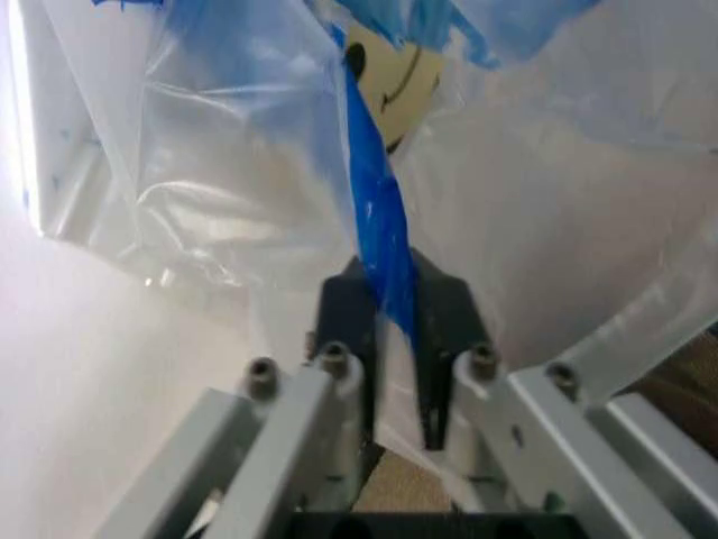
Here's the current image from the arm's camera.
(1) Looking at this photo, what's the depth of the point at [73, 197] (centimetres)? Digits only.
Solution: 24.0
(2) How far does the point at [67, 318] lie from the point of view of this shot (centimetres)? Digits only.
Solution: 27.4
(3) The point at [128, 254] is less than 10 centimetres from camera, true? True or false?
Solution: false
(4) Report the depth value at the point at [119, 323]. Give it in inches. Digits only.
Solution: 11.5
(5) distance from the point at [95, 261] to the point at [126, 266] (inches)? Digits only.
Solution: 0.8
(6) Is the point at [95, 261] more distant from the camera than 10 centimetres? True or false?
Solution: true
